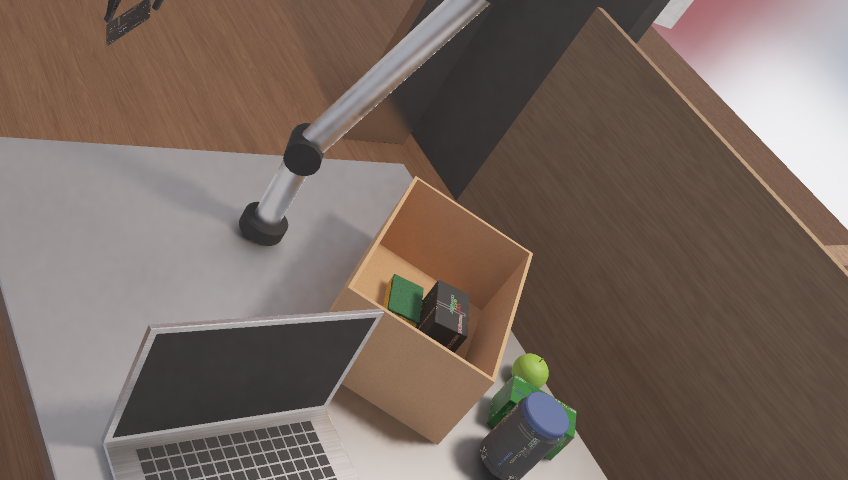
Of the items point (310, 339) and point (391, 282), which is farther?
point (391, 282)

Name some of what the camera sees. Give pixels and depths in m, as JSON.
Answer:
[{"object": "box", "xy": [445, 315], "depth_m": 1.488}, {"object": "jar", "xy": [524, 436], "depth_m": 1.335}]

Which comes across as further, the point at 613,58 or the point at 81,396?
the point at 613,58

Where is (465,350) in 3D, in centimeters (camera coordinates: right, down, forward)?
(7.6, 20.1, 157.8)

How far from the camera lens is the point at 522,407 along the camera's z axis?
134.9 cm

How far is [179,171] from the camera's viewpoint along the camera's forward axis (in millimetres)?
1528

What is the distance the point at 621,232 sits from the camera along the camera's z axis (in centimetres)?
181.4

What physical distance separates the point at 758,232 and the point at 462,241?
0.544 metres

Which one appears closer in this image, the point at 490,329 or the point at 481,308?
the point at 490,329

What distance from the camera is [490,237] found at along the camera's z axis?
5.257 ft

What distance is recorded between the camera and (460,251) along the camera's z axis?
163.4cm

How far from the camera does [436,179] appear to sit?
324.4cm

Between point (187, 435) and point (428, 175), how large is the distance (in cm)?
217.4

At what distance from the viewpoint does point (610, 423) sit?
6.032 ft

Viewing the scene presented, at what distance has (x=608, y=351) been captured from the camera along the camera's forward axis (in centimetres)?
184.1

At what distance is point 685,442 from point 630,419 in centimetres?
13.0

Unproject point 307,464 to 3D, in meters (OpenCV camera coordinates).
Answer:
(-0.163, 0.313, 1.210)

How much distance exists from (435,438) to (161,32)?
84.02 inches
